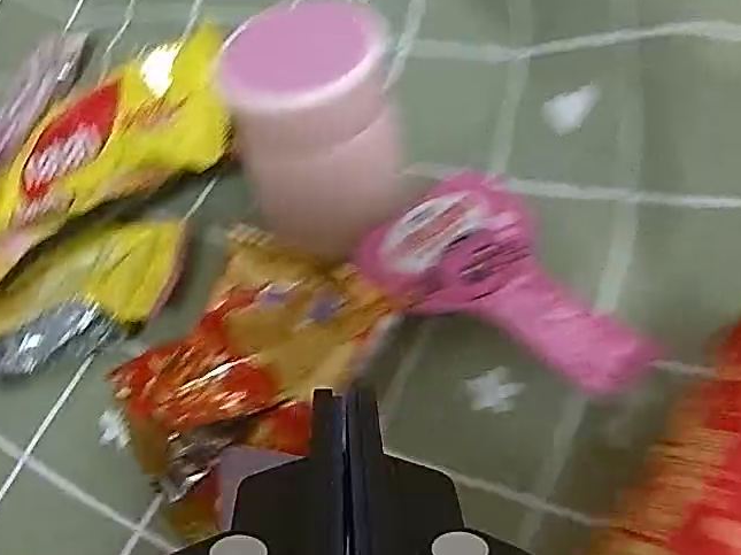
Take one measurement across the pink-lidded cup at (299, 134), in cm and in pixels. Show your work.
Real span ≈ 4.8 cm
Edges: (235, 147), (397, 115)
Span in the image = √((397 − 235)² + (147 − 115)²) = 165 px
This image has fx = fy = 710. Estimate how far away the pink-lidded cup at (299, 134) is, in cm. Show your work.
Distance = focal length × real span ÷ span in the image = 710 × 4.8 ÷ 165 = 20.7 cm
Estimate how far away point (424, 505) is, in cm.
9.0
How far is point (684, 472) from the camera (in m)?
0.111
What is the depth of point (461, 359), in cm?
19.7
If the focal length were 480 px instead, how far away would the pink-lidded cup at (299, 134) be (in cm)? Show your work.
Distance = focal length × real span ÷ span in the image = 480 × 4.8 ÷ 165 = 14.0 cm
